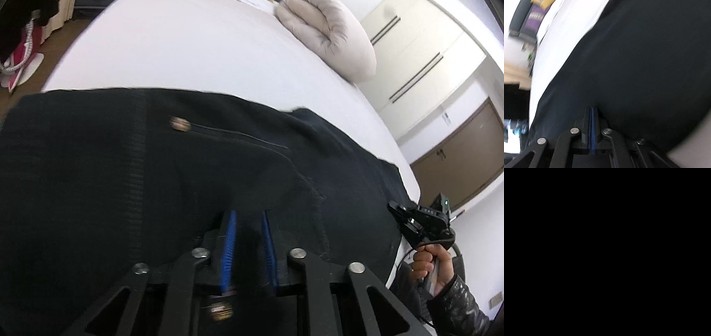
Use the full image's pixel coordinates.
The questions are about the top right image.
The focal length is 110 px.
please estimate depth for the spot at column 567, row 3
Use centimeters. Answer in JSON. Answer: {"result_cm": 69.5}
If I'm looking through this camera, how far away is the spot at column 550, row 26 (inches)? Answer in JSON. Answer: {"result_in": 37.2}
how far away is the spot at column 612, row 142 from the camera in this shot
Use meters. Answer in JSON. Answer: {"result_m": 0.068}
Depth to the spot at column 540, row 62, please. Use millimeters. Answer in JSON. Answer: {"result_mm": 630}
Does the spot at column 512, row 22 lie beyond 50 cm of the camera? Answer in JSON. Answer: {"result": true}
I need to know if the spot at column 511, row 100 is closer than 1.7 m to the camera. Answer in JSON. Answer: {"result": true}
